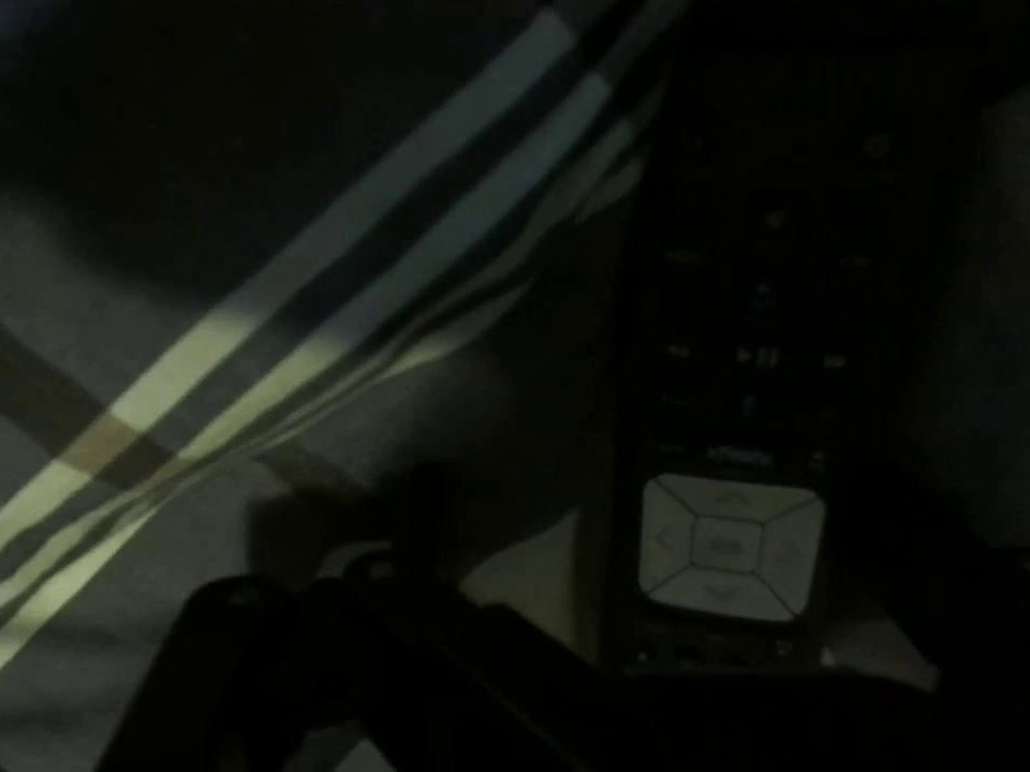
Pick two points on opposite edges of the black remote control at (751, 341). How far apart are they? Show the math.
Actual span ≈ 4.6 cm
Edge pixels: (624, 308), (896, 379)
Span in the image = √((896 − 624)² + (379 − 308)²) = 281 px
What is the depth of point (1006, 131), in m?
0.11
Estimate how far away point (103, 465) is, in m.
0.10
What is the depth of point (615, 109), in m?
0.10
